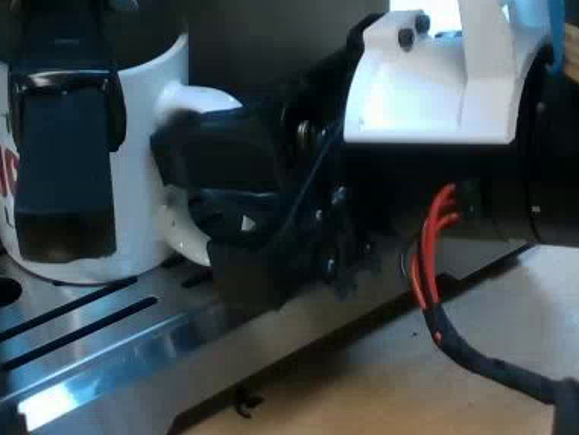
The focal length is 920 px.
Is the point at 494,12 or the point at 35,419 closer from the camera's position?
the point at 494,12

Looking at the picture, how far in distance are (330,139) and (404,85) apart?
26 mm

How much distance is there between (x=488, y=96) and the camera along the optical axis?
250 millimetres

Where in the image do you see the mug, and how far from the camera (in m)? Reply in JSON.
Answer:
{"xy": [146, 78], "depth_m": 0.324}

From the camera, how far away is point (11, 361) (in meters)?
0.334

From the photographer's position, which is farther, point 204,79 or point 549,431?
point 204,79

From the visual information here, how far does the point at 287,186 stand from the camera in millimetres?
263

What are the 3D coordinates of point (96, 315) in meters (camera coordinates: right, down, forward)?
(-0.075, 0.038, 0.354)

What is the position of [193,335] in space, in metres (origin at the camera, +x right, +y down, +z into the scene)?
(-0.037, 0.046, 0.353)

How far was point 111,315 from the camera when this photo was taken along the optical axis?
0.355m

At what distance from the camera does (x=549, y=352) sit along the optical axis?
432 mm

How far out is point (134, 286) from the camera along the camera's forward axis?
1.204 feet

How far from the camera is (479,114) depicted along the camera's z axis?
25.1 centimetres

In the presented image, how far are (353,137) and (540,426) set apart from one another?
0.622 ft

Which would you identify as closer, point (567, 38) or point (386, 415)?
point (567, 38)

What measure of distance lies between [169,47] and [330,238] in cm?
11.1

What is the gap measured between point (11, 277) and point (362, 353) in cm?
16.0

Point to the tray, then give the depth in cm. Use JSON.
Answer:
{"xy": [90, 329], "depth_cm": 35.1}

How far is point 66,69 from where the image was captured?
0.728ft
